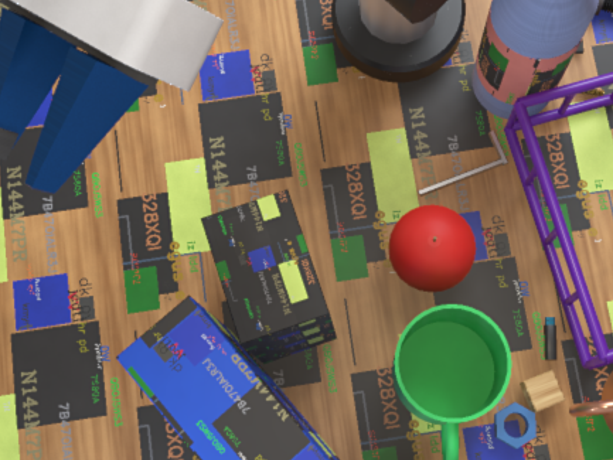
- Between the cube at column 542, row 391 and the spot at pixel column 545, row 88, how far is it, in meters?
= 0.249
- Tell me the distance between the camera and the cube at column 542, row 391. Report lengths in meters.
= 0.845
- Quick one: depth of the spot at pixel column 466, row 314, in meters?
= 0.820
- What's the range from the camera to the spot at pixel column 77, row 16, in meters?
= 0.535
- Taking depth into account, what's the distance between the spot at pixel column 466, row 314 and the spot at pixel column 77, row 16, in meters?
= 0.415
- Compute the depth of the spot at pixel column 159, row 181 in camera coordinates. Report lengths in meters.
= 0.928
